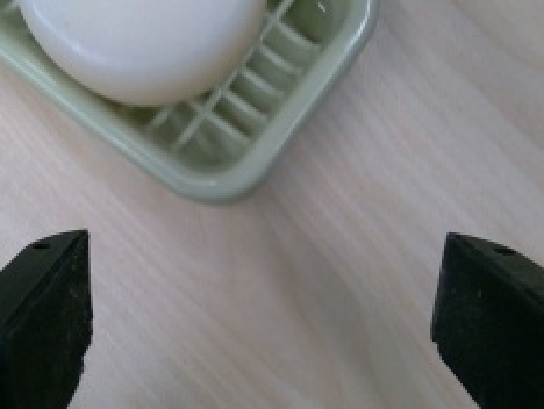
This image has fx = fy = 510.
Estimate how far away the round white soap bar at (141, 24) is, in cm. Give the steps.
Actual span ≈ 5.6 cm
Endpoints: (29, 24), (259, 24)
Span in the image = 259 - 29 = 230 px
Depth = focal length × actual span / span in the image = 510 × 5.6 / 230 = 12.4 cm
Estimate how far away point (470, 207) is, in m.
0.170
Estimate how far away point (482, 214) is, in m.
0.170
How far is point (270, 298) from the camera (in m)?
0.176
